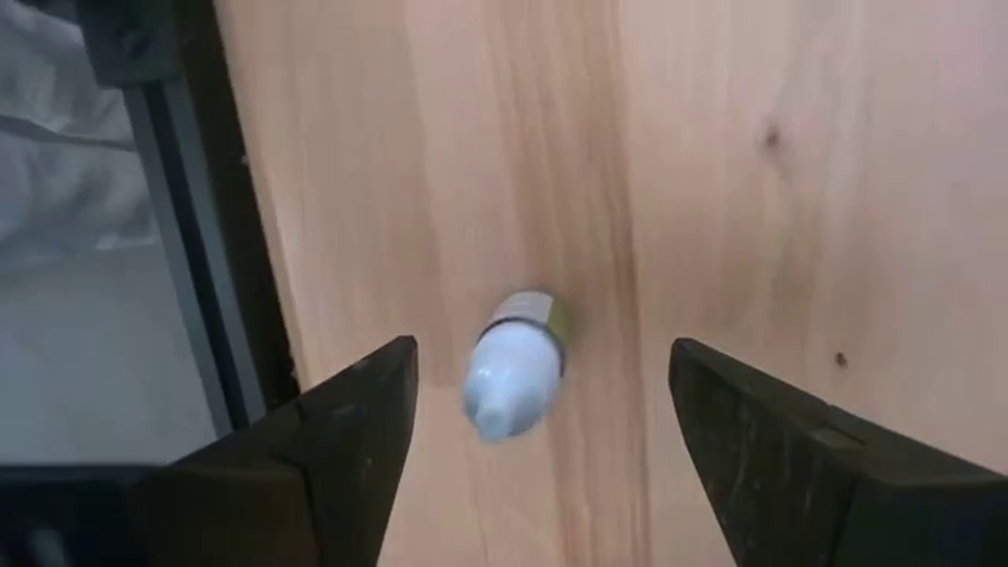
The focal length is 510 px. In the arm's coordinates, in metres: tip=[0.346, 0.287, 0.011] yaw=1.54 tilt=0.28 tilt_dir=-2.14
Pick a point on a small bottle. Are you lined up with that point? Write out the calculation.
Small bottle: at (515, 363)
Going straight down, the gripper lands at: (552, 369)
Error right in the image: about -0.003 m
Error up in the image: about 0.010 m
Image right, in the arm's axes = (cos(yaw), sin(yaw)) = (cos(1.54), sin(1.54)) = (0.031, 1.000)
Image up, in the arm's axes = (-sin(yaw), cos(yaw)) = (-1.000, 0.031)
Move = error right * image right + error up * image up = -0.003 * (0.031, 1.000) + 0.010 * (-1.000, 0.031) = (-0.010, -0.003) m
New position = tip + move = (0.346, 0.287) + (-0.010, -0.003) = (0.336, 0.284) m
Length of the move = sqrt((-0.010)^2 + (-0.003)^2) = 0.010 m
Lined up (within 0.02 m)? 0.010 < 0.02, so yes
